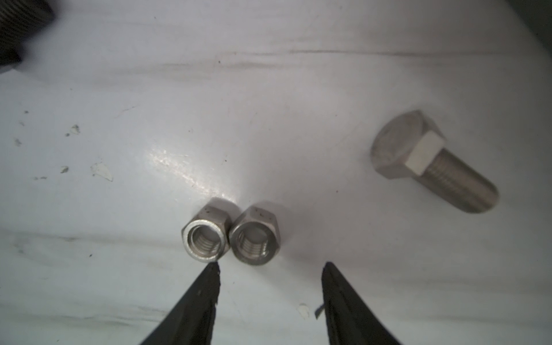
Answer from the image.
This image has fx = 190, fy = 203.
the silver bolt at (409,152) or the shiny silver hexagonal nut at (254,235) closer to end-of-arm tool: the shiny silver hexagonal nut
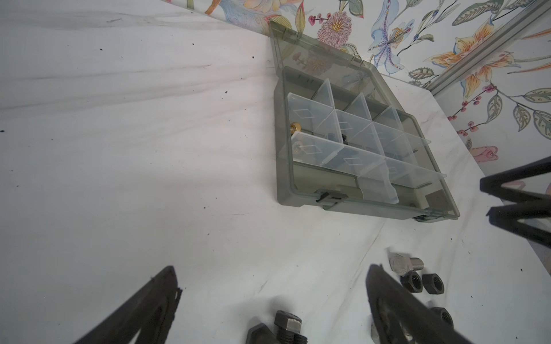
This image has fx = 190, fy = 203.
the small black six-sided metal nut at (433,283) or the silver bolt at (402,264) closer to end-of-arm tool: the silver bolt
